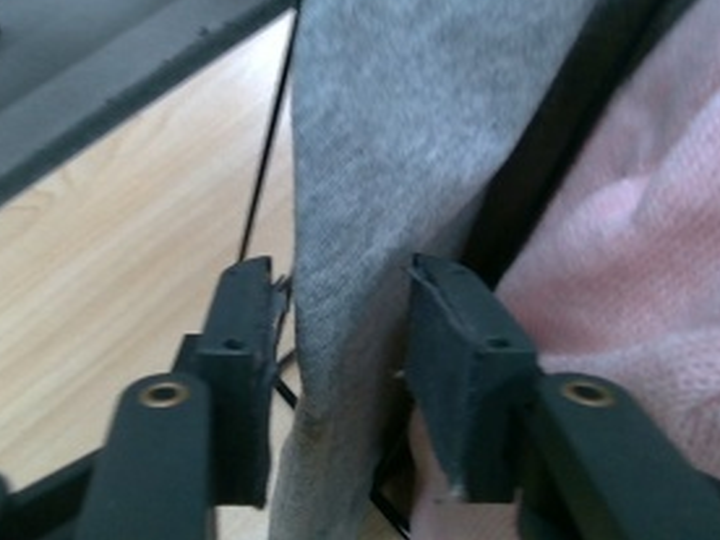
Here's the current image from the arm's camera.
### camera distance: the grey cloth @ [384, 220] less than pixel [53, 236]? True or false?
true

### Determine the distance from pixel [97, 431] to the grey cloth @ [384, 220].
199 millimetres

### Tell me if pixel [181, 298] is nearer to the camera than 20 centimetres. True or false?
false

